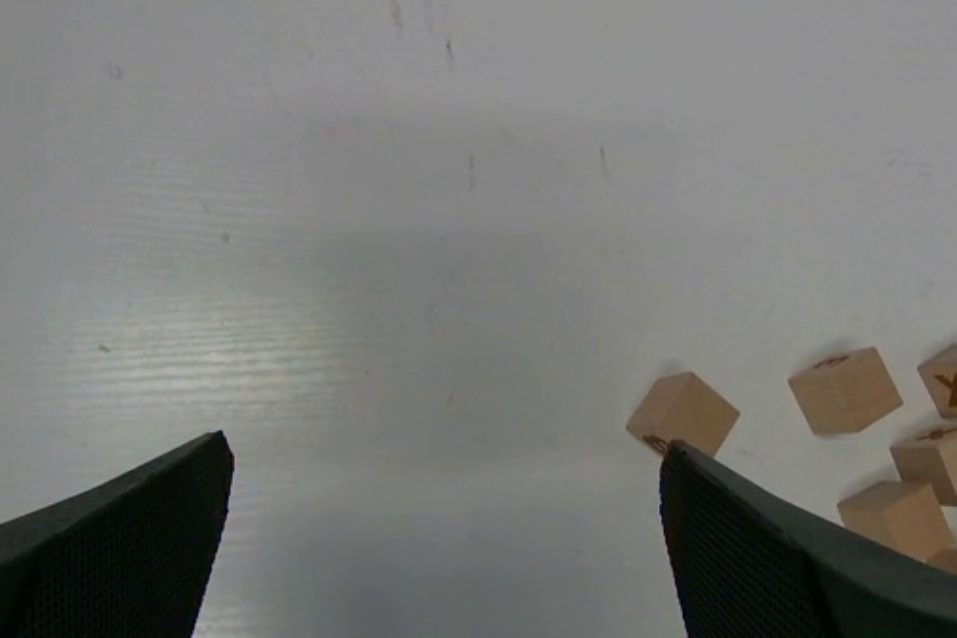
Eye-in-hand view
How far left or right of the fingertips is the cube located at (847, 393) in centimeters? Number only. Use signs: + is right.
17.4

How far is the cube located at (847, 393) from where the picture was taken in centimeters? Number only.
33.4

